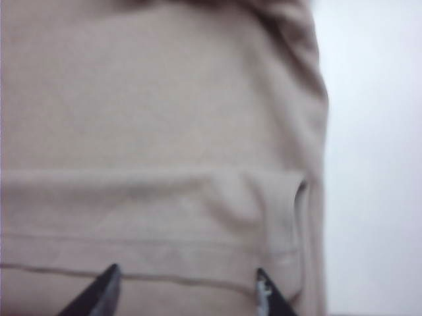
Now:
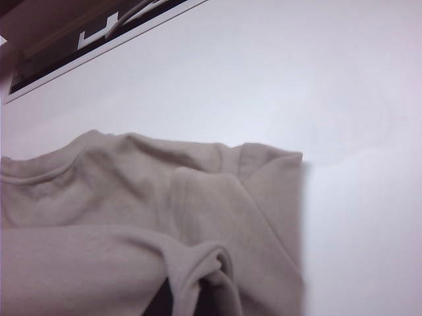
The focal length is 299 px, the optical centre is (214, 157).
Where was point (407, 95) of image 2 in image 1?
out of view
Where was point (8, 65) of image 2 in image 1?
out of view
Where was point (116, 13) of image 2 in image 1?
out of view
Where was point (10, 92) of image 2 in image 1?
out of view
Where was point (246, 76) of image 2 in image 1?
out of view
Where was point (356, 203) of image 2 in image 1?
out of view
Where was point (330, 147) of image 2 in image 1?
out of view
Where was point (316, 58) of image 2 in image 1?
out of view
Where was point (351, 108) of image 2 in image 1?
out of view
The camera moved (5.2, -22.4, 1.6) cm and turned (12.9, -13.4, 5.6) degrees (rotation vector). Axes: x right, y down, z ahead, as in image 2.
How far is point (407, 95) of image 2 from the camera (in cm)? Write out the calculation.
Match in image 1: out of view, so can't triangulate
Depth ≈ 19.4 cm
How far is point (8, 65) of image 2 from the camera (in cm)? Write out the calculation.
Match in image 1: out of view, so can't triangulate
Depth ≈ 53.6 cm
